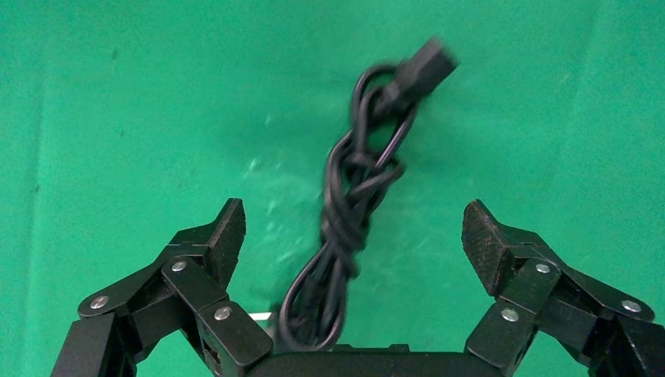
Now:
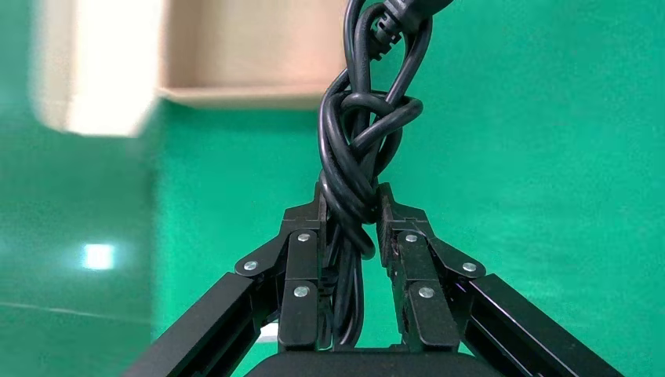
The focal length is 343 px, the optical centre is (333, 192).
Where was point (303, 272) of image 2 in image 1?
on the gripper
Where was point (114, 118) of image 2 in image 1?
out of view
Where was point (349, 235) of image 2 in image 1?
moved
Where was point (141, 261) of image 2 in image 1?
out of view
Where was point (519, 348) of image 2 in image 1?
on the gripper
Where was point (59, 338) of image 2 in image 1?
out of view
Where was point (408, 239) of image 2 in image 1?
on the gripper
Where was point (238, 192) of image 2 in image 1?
out of view
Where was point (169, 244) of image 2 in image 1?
out of view
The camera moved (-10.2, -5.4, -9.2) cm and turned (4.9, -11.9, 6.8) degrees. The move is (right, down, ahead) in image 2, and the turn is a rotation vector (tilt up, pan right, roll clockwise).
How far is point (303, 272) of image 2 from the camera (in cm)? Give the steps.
In image 1: it moves with the camera, so can't triangulate
Depth by eye ≈ 10.2 cm
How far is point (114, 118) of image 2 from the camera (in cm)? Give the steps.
In image 1: out of view, so can't triangulate
Depth by eye ≈ 38.9 cm
